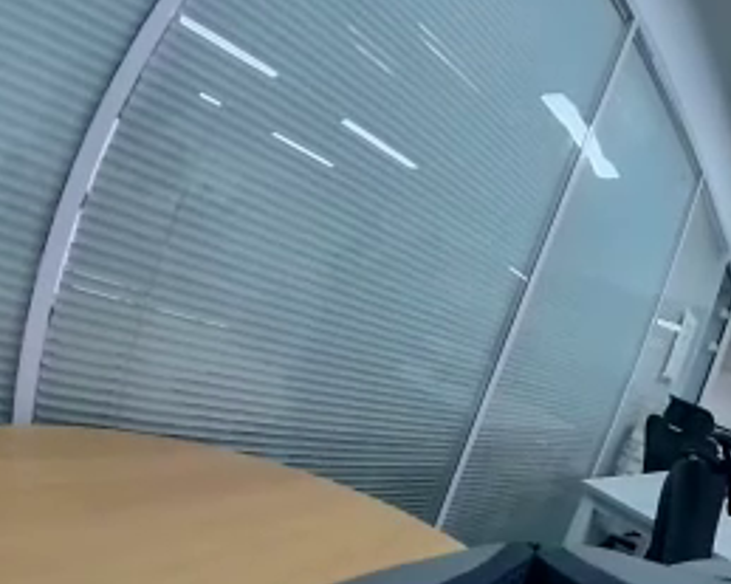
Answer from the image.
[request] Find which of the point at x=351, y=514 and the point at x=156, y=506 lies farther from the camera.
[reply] The point at x=351, y=514
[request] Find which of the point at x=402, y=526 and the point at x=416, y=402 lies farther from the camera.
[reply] The point at x=416, y=402
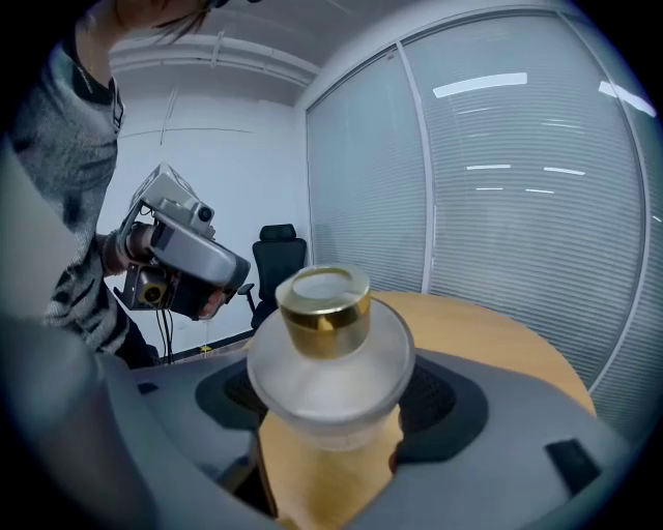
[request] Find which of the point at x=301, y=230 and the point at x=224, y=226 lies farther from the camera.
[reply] The point at x=301, y=230
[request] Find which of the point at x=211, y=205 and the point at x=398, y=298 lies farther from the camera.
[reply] The point at x=211, y=205
